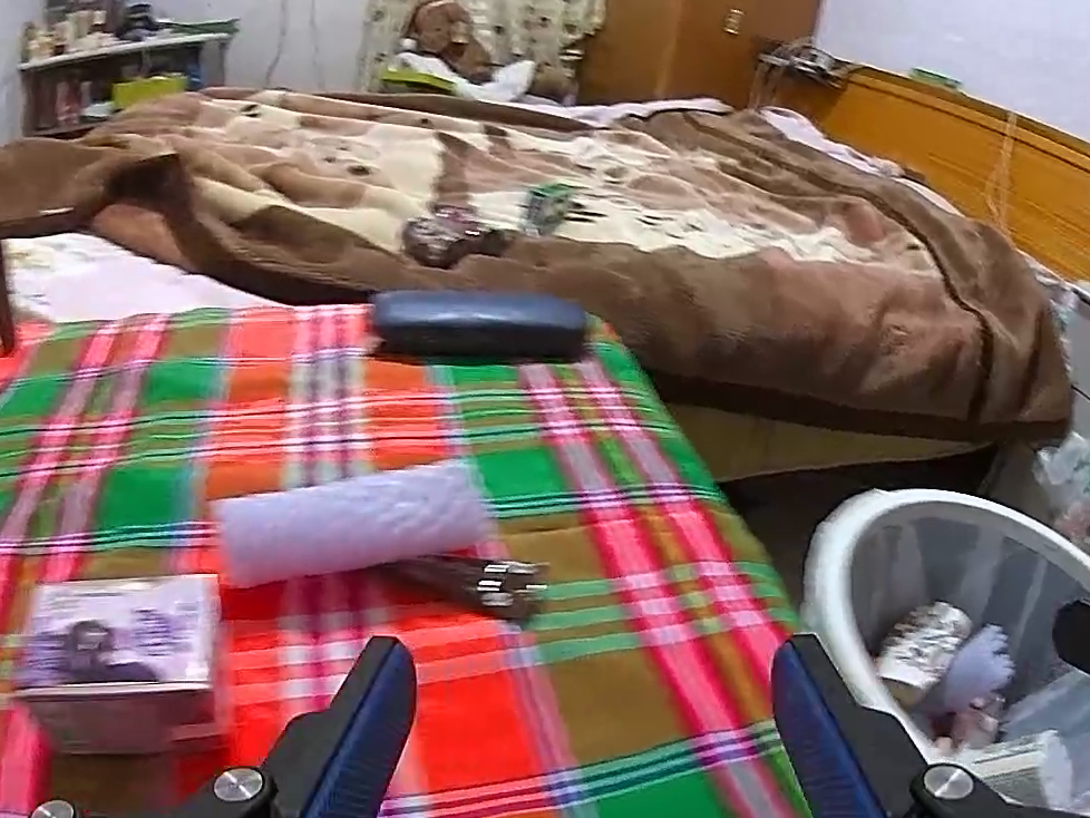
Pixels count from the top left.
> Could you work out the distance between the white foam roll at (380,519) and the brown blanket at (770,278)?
65.6 cm.
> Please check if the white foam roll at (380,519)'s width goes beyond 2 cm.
Yes.
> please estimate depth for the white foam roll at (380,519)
24.3 cm.
